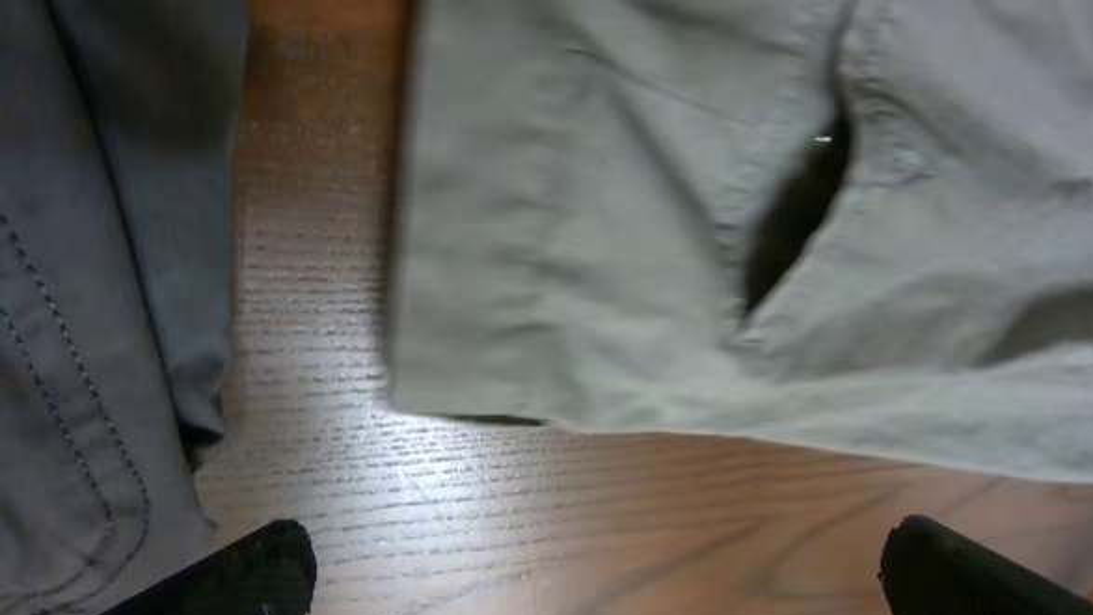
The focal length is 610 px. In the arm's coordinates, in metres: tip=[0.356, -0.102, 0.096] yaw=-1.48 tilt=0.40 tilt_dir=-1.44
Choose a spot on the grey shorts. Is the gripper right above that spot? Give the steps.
Grey shorts: at (94, 280)
Going straight down, the gripper lands at: (462, 305)
Offset right in the picture ≈ -0.077 m
Offset up in the picture ≈ 0.030 m
Picture right, in the arm's axes = (cos(yaw), sin(yaw)) = (cos(-1.48), sin(-1.48)) = (0.091, -0.996)
Picture up, in the arm's axes = (-sin(yaw), cos(yaw)) = (0.996, 0.091)
Move = offset right × picture right + offset up × picture up = -0.077 × (0.091, -0.996) + 0.030 × (0.996, 0.091) = (0.023, 0.079) m
New position = tip + move = (0.356, -0.102) + (0.023, 0.079) = (0.379, -0.023) m
Distance to move = √(0.023² + 0.079²) = 0.082 m
Lined up (within 0.02 m)? 0.082 ≥ 0.02, so no
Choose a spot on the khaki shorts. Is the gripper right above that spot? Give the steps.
Khaki shorts: at (615, 222)
Going straight down, the gripper lands at: (462, 305)
Offset right in the picture ≈ 0.049 m
Offset up in the picture ≈ 0.022 m
Picture right, in the arm's axes = (cos(yaw), sin(yaw)) = (cos(-1.48), sin(-1.48)) = (0.091, -0.996)
Picture up, in the arm's axes = (-sin(yaw), cos(yaw)) = (0.996, 0.091)
Move = offset right × picture right + offset up × picture up = 0.049 × (0.091, -0.996) + 0.022 × (0.996, 0.091) = (0.026, -0.047) m
New position = tip + move = (0.356, -0.102) + (0.026, -0.047) = (0.382, -0.149) m
Distance to move = √(0.026² + (-0.047)²) = 0.054 m
Lined up (within 0.02 m)? 0.054 ≥ 0.02, so no
